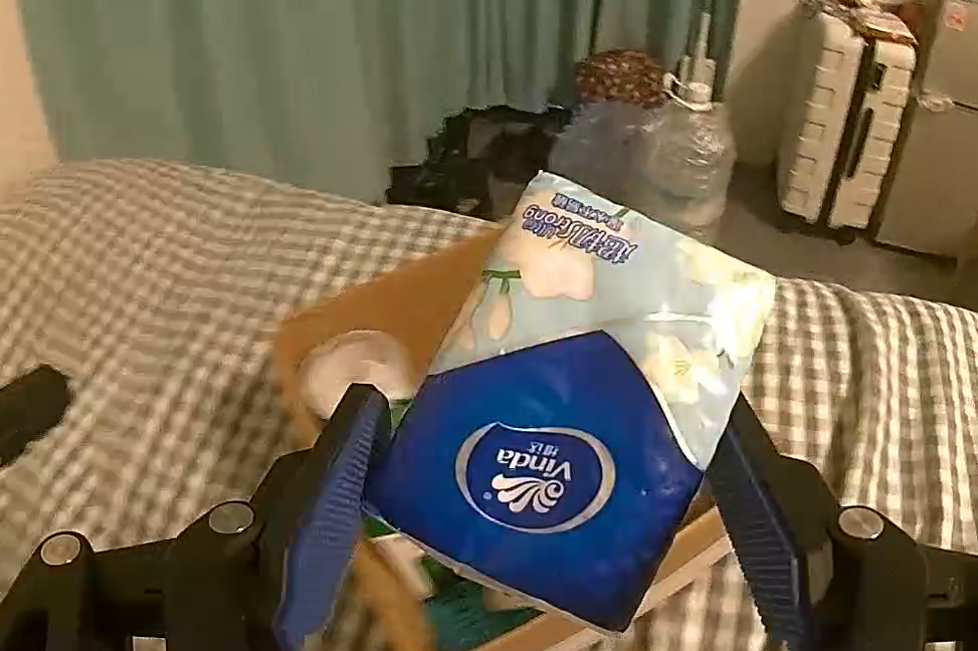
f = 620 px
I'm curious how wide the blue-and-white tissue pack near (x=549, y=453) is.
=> 1.9 inches
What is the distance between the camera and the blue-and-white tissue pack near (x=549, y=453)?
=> 3.7 inches
